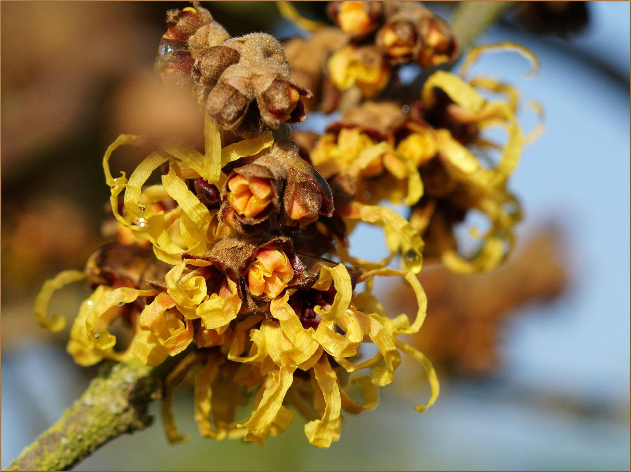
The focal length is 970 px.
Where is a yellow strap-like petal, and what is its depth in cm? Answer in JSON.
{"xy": [168, 396], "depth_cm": 12.0}
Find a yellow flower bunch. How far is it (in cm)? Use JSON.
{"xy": [237, 306], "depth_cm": 10.0}
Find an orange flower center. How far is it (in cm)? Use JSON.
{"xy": [269, 273], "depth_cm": 10.0}
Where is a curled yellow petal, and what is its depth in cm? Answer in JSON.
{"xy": [331, 409], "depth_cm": 10.6}
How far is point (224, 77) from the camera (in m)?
0.095
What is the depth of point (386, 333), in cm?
10.4
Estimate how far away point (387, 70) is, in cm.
13.5
